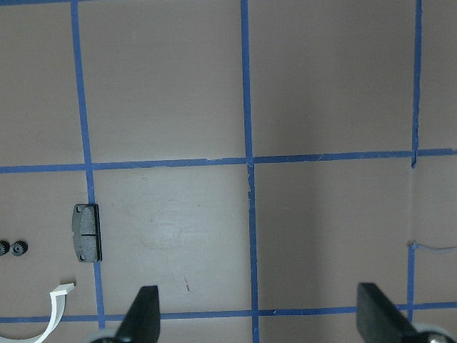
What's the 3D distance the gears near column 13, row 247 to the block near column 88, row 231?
About 11.9 centimeters apart.
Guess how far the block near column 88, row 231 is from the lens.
50.3 centimeters.
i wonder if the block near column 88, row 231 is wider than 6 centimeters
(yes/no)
no
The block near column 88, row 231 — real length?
About 9.2 centimeters.
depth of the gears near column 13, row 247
50.6 centimeters, roughly.
